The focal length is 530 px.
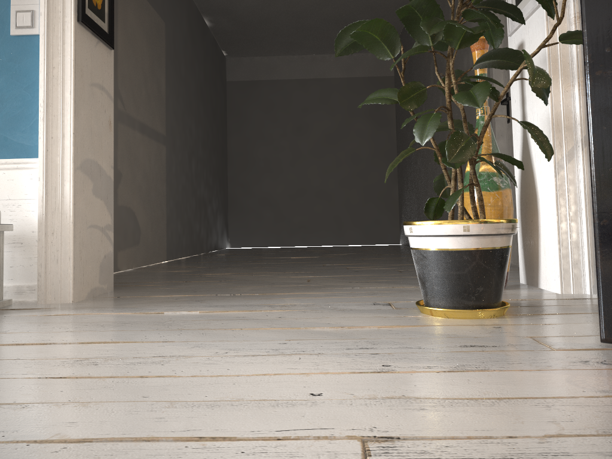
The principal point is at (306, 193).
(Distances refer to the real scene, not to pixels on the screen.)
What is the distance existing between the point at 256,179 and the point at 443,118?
3842mm

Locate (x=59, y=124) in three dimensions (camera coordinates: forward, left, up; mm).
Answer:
(2184, 1018, 284)

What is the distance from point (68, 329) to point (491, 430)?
1278mm

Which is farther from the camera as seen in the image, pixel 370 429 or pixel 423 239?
pixel 423 239

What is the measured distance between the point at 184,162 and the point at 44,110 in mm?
3507

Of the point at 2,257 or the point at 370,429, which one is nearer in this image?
the point at 370,429

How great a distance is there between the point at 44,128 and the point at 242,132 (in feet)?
20.2

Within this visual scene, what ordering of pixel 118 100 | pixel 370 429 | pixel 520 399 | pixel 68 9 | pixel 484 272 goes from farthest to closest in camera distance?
pixel 118 100, pixel 68 9, pixel 484 272, pixel 520 399, pixel 370 429

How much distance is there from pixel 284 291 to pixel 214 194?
16.5 ft

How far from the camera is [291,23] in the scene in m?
7.03

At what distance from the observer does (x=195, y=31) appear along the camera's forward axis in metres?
6.33

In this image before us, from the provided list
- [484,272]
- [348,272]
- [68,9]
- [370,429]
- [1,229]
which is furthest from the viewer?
[348,272]

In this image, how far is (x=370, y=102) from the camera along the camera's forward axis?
189 centimetres

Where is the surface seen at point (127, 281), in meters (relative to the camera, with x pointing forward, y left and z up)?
(3.04, 1.02, -0.50)

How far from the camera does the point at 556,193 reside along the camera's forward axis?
211 centimetres

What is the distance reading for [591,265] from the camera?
2.06 m

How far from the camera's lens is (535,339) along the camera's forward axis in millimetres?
1293

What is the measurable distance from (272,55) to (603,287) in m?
7.59

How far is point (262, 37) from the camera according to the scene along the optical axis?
24.6ft

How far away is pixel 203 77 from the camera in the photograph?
669 cm

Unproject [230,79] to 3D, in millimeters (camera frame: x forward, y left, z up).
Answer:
(8345, 1184, 1792)

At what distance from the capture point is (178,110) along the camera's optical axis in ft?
18.0

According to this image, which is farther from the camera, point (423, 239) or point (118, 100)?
point (118, 100)
